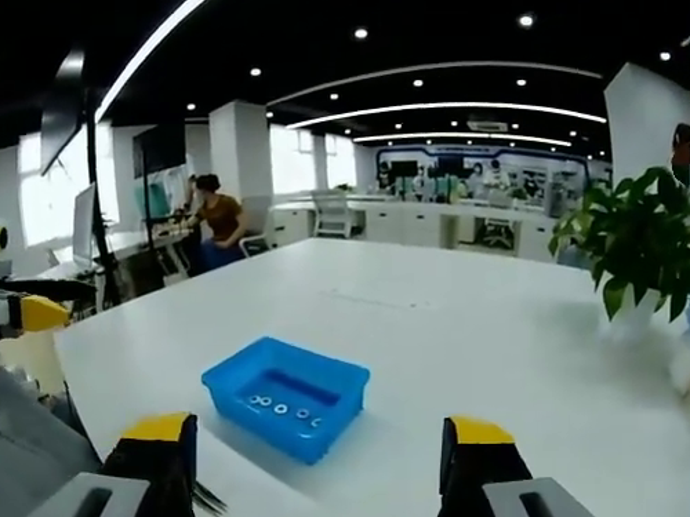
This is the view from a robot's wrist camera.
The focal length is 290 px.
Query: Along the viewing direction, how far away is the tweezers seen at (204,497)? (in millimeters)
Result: 178
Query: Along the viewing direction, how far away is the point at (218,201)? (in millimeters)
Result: 2117
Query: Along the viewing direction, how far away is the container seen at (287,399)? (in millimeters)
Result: 330
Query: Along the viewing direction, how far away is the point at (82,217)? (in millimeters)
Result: 644
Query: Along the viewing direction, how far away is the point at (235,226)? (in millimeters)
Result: 2231
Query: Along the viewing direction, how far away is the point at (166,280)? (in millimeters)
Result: 2229
